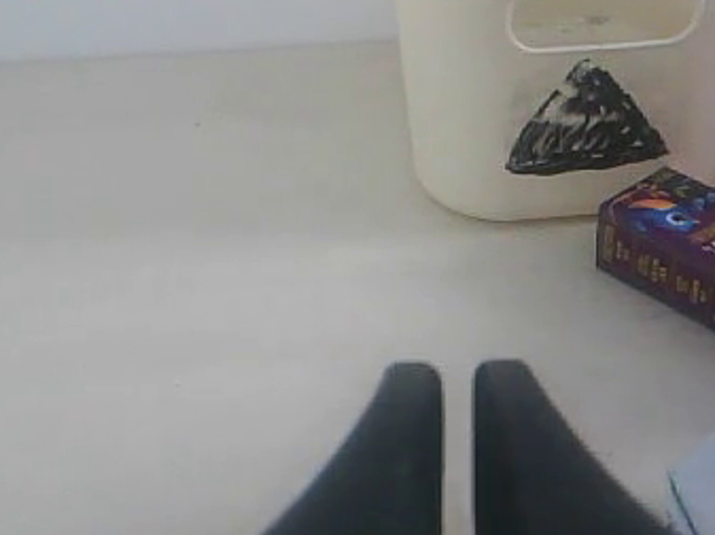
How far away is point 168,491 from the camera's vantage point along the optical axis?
1.195ft

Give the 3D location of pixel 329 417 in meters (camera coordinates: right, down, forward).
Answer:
(-0.010, 0.054, 0.386)

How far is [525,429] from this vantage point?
0.317 feet

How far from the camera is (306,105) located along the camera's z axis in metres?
0.60

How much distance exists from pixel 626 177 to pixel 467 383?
367 mm

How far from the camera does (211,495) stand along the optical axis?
14.19 inches

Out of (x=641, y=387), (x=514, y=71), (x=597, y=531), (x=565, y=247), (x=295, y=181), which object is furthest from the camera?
(x=295, y=181)

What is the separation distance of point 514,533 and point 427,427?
0.02 meters

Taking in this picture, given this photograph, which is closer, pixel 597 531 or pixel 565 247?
pixel 597 531

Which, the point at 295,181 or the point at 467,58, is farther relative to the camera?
the point at 295,181

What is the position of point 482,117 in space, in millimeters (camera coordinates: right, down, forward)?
(54, -64, 442)

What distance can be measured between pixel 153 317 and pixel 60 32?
0.29 metres

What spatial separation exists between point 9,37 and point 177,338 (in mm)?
324

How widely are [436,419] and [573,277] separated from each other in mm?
354

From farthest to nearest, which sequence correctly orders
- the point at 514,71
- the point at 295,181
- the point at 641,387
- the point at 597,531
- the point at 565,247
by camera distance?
the point at 295,181, the point at 565,247, the point at 514,71, the point at 641,387, the point at 597,531

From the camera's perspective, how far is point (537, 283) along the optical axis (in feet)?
1.45

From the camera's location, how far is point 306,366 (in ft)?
1.35

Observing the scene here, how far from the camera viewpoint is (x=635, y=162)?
1.493ft

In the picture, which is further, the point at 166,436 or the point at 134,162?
the point at 134,162

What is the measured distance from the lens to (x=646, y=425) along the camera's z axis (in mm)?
367

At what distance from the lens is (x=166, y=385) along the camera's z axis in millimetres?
409

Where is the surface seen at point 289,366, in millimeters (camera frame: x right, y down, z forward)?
(-26, 38, 412)

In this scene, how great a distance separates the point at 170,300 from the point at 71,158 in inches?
5.99
